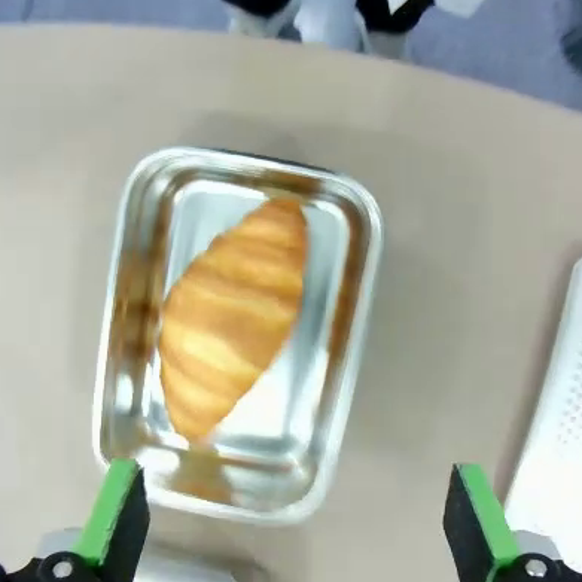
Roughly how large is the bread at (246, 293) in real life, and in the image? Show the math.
True span: about 12.3 cm
Opposite edges: (164, 398), (304, 220)
Apparent span = sqrt((304 - 164)^2 + (398 - 220)^2) = 226 px
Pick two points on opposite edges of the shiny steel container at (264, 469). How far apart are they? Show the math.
True span: about 13.0 cm
Opposite edges: (104, 312), (359, 359)
Apparent span = sqrt((359 - 104)^2 + (359 - 312)^2) = 259 px
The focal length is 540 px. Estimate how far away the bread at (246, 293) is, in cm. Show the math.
Depth = focal length * true span / apparent span = 540 * 12.3 / 226 = 29.4 cm
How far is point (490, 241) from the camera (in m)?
0.301
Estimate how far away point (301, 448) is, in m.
0.318
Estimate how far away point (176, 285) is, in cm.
28.1
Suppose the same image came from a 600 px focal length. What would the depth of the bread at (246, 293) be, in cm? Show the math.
Depth = focal length * true span / apparent span = 600 * 12.3 / 226 = 32.7 cm
